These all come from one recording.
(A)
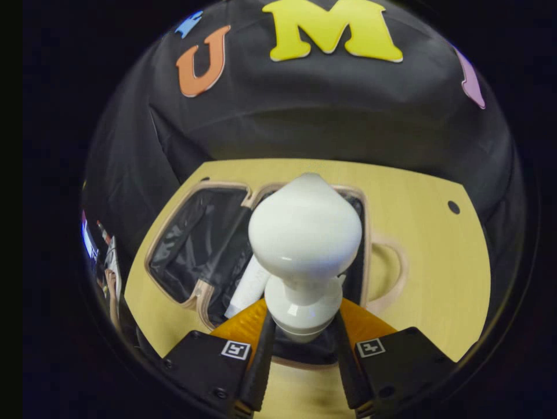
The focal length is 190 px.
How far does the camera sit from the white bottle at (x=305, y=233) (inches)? 2.4
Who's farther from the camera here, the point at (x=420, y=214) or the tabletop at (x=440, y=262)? point at (x=420, y=214)
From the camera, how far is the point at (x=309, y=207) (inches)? 2.7
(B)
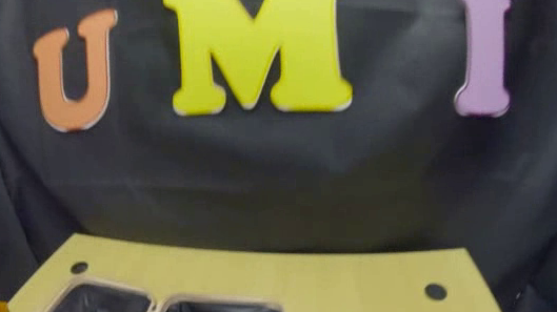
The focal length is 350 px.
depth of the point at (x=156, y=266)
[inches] 28.6
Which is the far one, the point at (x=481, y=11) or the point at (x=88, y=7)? point at (x=88, y=7)
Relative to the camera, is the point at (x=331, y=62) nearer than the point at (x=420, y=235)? yes
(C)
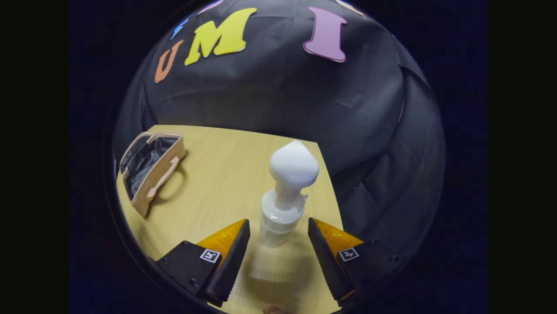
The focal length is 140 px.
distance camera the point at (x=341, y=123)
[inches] 22.6
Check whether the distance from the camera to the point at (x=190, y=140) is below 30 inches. yes
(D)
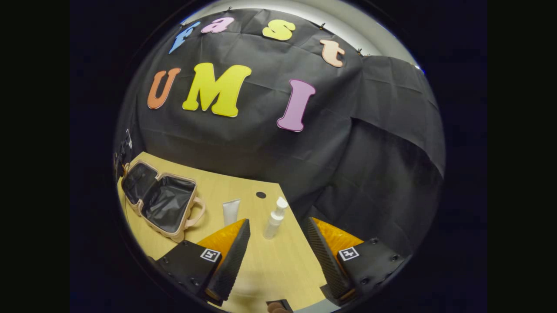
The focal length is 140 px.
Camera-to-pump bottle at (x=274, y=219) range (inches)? 16.5
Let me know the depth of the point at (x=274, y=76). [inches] 24.4
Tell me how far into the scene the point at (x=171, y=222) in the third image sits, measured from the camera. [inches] 8.7
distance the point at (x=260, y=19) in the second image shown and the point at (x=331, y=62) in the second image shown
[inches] 6.6
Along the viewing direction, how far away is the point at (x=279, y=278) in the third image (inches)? 6.7
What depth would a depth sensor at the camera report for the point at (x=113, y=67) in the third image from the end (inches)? 27.6
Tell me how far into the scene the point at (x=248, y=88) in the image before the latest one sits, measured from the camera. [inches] 19.6
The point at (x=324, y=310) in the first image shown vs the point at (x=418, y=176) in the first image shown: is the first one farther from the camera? no
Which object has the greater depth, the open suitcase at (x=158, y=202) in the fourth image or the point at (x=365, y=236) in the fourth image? point at (x=365, y=236) in the fourth image
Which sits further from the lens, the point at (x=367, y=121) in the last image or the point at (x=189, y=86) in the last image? point at (x=367, y=121) in the last image
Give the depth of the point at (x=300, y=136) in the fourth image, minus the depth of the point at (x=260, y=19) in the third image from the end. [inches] 7.2
